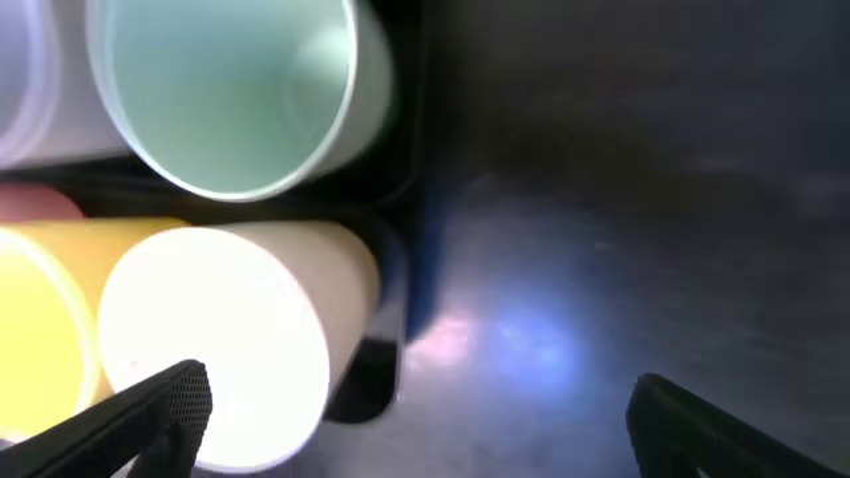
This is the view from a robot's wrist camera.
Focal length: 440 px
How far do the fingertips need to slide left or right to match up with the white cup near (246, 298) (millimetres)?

Approximately 50 millimetres left.

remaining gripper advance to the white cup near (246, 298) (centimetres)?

2.4 centimetres more.

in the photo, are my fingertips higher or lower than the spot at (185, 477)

In the photo, the fingertips appear higher than the spot at (185, 477).

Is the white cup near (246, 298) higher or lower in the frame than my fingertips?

In the frame, the white cup near (246, 298) appears higher than the fingertips.

